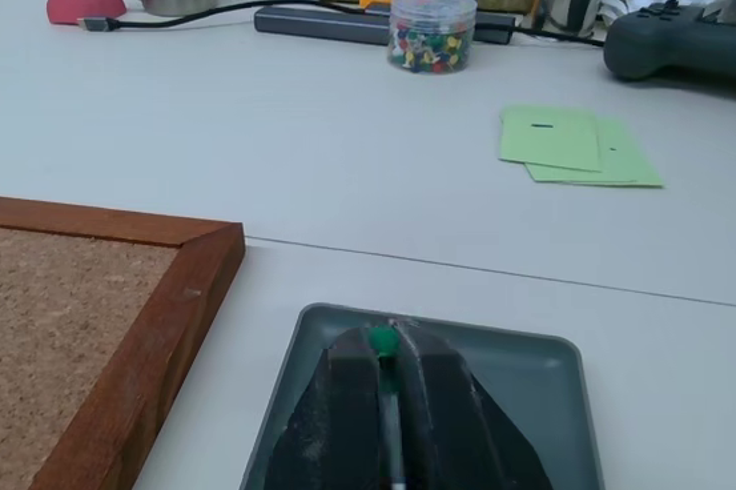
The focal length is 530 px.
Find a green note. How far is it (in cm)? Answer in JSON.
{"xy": [556, 137], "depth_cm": 29.8}
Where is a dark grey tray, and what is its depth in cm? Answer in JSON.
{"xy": [530, 372], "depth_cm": 16.5}
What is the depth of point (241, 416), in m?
0.16
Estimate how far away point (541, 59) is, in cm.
40.1
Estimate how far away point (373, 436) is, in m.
0.06
